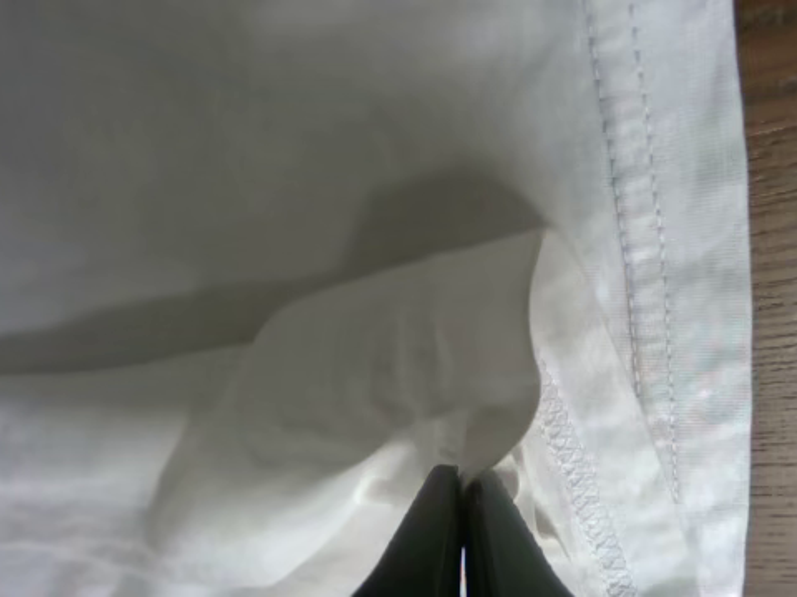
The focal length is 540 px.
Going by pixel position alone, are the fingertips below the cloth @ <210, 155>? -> Yes.
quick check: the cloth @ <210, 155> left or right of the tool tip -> For the cloth @ <210, 155>, it's left.
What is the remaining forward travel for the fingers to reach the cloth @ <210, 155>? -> Roughly 36 millimetres.
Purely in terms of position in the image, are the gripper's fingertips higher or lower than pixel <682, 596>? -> In the image, the gripper's fingertips appear higher than pixel <682, 596>.
